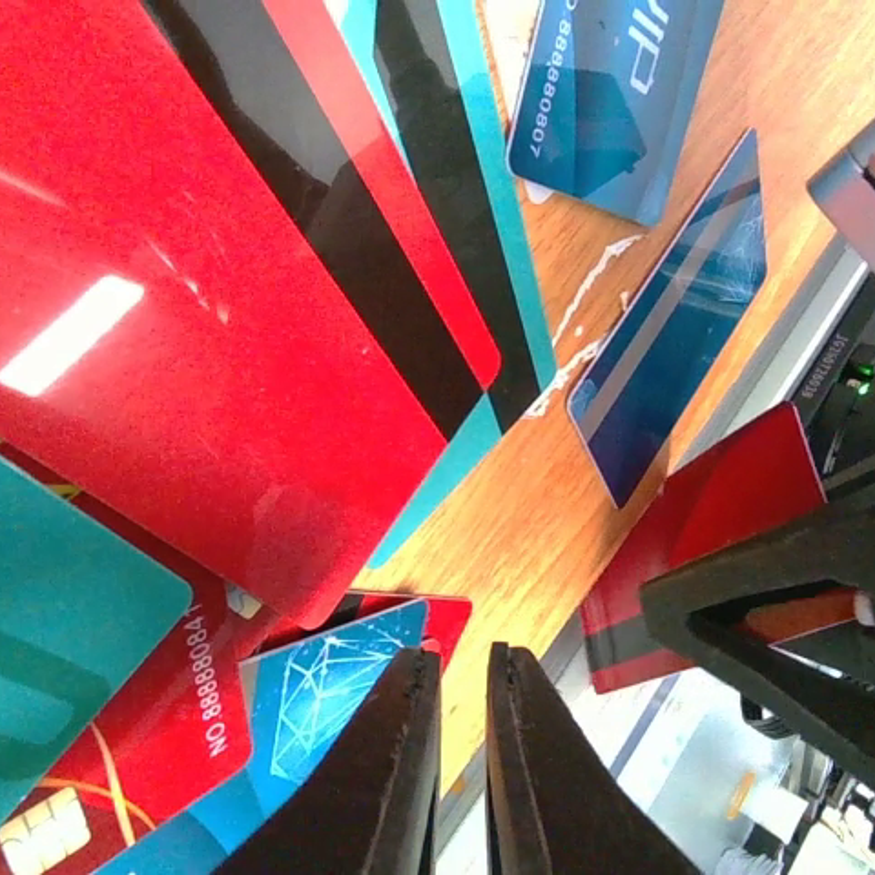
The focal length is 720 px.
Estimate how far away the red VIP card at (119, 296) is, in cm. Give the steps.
Physical size ≈ 3.7 cm
Endpoints: (20, 449), (227, 131)
Size in the image = sqrt((227 - 20)^2 + (449 - 131)^2) = 379 px
Depth = focal length * physical size / size in the image = 720 * 3.7 / 379 = 7.0 cm
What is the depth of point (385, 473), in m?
0.108
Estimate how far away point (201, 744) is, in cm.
9.8
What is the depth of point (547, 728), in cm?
6.9
